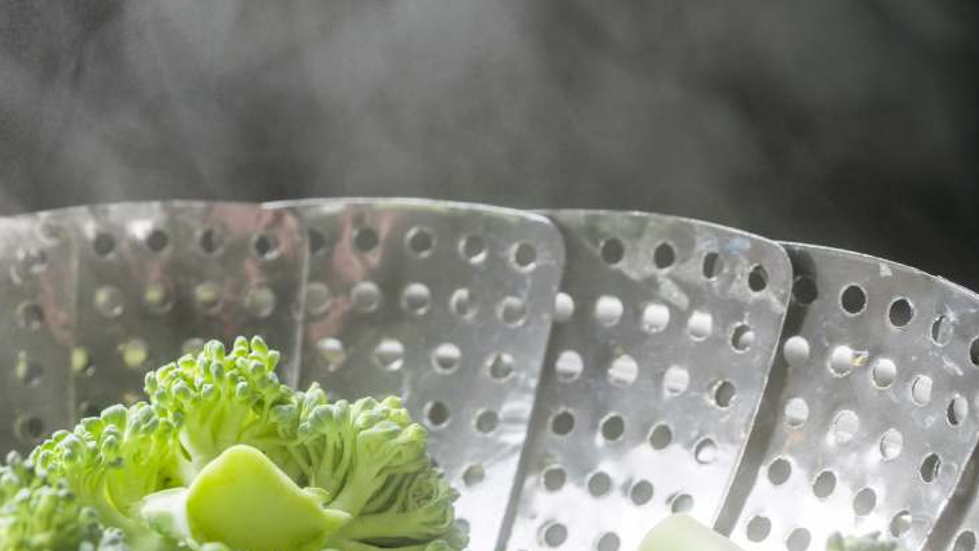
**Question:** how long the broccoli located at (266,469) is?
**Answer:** 2.4 inches end to end.

